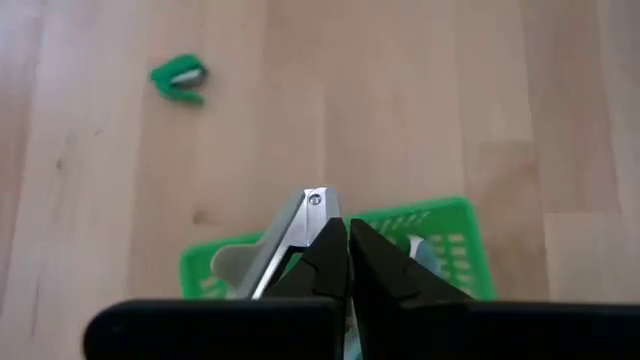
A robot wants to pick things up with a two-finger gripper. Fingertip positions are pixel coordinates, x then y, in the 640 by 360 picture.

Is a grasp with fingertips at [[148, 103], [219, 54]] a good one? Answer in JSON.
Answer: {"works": true}

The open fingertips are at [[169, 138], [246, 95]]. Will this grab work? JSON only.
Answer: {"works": false, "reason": "misses"}

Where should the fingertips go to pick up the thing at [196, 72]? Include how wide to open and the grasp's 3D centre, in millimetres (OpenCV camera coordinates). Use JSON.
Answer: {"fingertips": [[156, 105], [206, 50]], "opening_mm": 55, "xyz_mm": [-102, -77, 240]}

